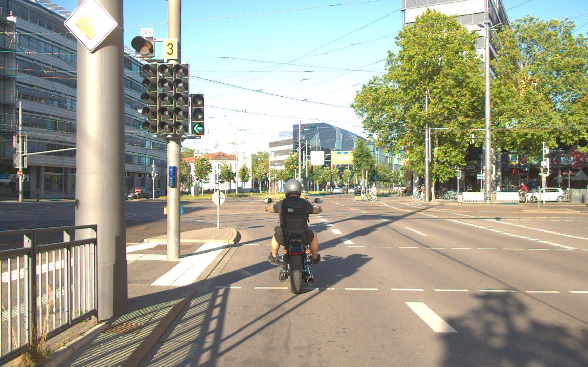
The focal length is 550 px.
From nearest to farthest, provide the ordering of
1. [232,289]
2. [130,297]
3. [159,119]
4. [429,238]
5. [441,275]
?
[130,297] < [232,289] < [441,275] < [159,119] < [429,238]

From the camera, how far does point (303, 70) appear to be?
2352cm

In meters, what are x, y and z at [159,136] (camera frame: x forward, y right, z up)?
(10.95, -2.69, 0.90)

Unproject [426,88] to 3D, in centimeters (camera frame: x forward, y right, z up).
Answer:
(5994, 1455, 1002)

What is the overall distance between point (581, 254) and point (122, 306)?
11.2 metres

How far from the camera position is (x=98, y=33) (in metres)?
5.78

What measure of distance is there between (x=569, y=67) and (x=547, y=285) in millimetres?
56200

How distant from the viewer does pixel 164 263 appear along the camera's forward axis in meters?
10.3

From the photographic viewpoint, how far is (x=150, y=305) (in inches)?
253

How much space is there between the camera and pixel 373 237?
1653 centimetres

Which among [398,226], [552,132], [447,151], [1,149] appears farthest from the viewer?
[1,149]

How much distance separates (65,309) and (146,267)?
5.17 meters

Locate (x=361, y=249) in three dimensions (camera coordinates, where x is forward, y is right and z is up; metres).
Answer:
(13.37, 1.64, -1.54)

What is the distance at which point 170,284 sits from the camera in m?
8.29

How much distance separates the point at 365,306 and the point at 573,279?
178 inches

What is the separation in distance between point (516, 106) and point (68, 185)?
2404 inches

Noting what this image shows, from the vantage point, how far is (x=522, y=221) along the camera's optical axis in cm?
2398

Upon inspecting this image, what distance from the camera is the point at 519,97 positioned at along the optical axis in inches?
2355

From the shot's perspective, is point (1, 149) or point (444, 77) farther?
point (1, 149)

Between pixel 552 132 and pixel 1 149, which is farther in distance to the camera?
pixel 1 149

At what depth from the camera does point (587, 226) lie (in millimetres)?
21429

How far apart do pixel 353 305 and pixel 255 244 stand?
725 cm
